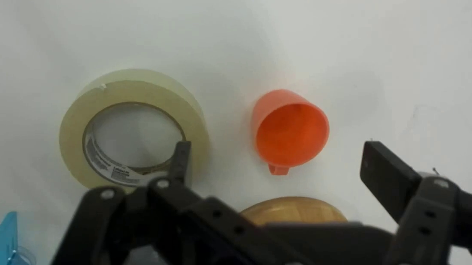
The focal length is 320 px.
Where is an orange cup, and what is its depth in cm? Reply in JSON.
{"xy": [290, 126], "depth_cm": 28.4}
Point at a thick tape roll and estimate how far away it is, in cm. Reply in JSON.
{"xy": [142, 87], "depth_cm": 23.4}
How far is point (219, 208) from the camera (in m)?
0.094
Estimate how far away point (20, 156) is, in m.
0.278
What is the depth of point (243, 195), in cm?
31.9
